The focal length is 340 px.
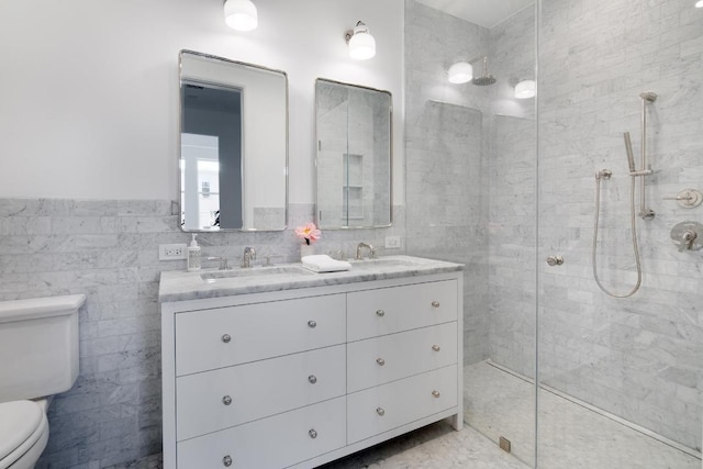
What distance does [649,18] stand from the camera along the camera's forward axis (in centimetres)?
166

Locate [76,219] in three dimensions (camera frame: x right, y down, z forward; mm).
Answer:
(-1346, -75, 1640)

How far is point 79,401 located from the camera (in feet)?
5.45

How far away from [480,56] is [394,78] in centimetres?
61

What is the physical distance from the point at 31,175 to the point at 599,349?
10.1 ft

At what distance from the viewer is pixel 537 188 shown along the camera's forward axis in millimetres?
1885

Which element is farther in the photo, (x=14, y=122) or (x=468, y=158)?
(x=468, y=158)

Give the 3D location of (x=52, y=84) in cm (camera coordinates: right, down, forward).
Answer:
(-142, -71, 159)

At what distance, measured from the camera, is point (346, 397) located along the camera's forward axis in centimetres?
166

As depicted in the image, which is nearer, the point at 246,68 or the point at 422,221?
the point at 246,68

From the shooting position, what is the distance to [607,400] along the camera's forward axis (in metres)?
1.88

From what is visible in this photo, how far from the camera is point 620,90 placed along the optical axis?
1799 millimetres

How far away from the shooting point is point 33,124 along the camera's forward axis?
5.12 feet

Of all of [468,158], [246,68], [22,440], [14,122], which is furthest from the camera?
[468,158]

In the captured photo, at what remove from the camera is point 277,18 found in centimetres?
205

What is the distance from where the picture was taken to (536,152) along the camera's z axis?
1.89 meters

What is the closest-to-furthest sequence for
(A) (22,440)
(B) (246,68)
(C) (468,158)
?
1. (A) (22,440)
2. (B) (246,68)
3. (C) (468,158)

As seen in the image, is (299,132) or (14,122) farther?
(299,132)

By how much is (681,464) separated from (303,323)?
1.80 metres

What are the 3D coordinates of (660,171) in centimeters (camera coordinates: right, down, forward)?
(155, -31, 168)

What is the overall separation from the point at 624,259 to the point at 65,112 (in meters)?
2.97

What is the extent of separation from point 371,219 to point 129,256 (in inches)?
58.9

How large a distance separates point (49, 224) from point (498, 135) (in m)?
2.50
